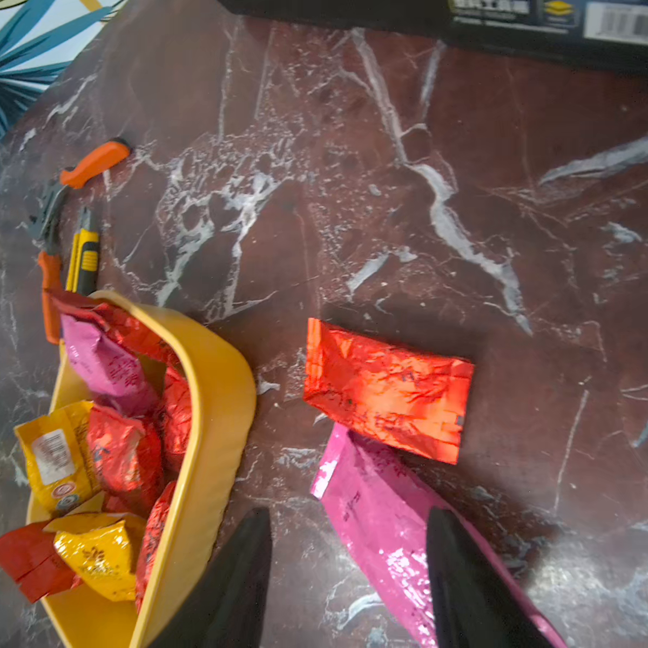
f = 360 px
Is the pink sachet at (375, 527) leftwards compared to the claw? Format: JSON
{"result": false}

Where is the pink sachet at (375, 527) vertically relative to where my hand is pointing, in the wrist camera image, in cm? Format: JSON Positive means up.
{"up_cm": -8.8}

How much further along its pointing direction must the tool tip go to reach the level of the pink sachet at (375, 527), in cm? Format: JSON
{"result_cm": 6.3}

